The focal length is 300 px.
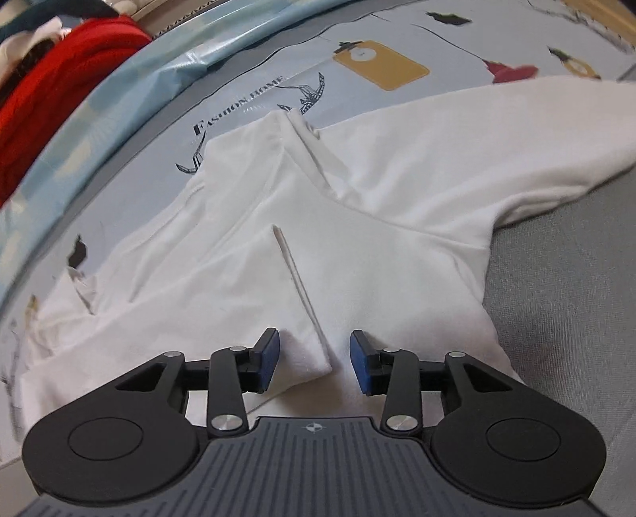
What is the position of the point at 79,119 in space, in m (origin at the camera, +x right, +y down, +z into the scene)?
(-0.489, -0.307, 0.413)

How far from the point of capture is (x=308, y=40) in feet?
1.065

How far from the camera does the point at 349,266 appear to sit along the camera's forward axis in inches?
6.94

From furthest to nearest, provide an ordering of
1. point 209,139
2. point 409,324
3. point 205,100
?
point 205,100
point 209,139
point 409,324

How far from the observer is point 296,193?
212 millimetres

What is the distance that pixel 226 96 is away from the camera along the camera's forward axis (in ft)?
1.049

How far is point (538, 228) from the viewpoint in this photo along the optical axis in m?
0.150

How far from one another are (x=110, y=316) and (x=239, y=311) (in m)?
0.124

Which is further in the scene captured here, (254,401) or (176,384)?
(254,401)

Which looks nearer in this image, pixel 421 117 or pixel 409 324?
pixel 409 324

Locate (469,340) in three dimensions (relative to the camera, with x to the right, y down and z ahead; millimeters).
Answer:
(82, 39, 139)

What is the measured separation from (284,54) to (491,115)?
280 mm

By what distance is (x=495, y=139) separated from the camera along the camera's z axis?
18.3 cm

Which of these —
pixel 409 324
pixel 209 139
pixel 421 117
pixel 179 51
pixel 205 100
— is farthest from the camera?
pixel 179 51

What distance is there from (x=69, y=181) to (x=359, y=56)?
0.508 metres

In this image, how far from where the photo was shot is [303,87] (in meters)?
0.276

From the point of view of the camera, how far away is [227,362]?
0.281 ft

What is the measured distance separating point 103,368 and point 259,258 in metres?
0.154

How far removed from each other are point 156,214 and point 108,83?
43.0cm

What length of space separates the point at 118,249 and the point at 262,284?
21.3 centimetres

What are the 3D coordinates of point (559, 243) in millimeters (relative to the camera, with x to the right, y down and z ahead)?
(155, -15, 142)

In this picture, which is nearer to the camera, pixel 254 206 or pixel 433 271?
pixel 433 271

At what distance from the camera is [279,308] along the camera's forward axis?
0.162 meters
